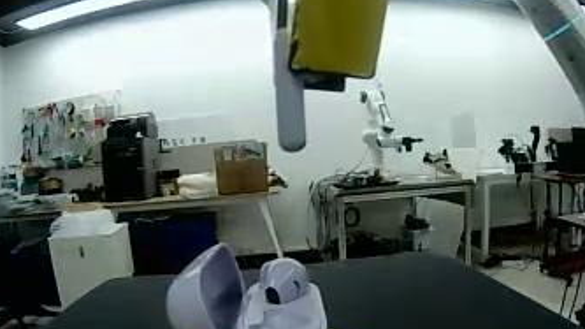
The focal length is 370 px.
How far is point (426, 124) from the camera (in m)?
3.096
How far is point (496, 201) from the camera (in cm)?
318.0
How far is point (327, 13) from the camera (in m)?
0.072
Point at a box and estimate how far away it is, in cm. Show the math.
Pixel: (241, 160)
Edge pixels: (239, 141), (243, 192)
Size in the image = sqrt((243 - 239)^2 + (192 - 141)^2) = 51 px
True size ≈ 34.8 cm
Distance = focal length * true size / size in the image = 370 * 34.8 / 51 = 252.5 cm
